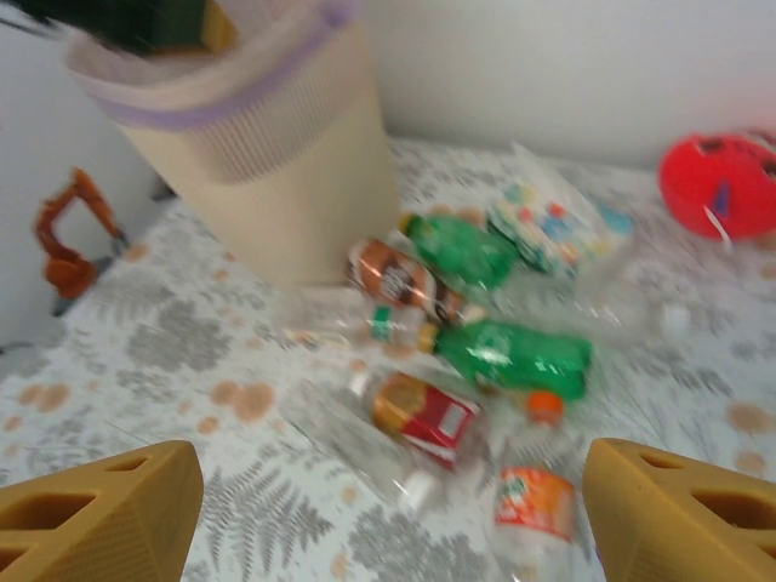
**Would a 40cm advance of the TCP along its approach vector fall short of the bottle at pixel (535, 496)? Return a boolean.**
false

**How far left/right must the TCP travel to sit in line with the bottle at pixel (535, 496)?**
Roughly 106mm right.

